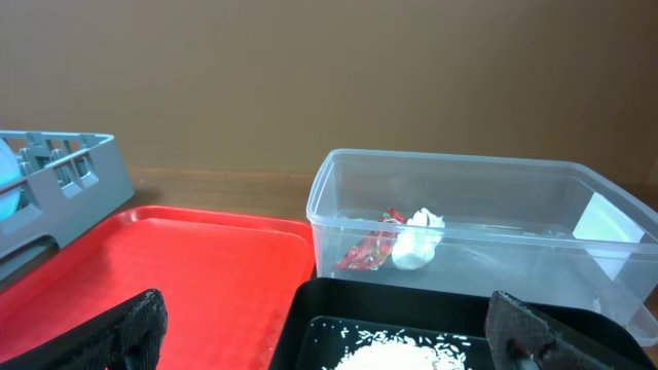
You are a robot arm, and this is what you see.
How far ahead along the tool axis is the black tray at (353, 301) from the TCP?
approximately 17.1 cm

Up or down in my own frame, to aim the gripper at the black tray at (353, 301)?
down

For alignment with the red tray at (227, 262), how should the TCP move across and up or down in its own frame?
left by 11.9 cm, then down by 17.9 cm

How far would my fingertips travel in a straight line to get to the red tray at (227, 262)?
approximately 32.9 cm

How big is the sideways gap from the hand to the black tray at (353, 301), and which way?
right by 2.5 cm

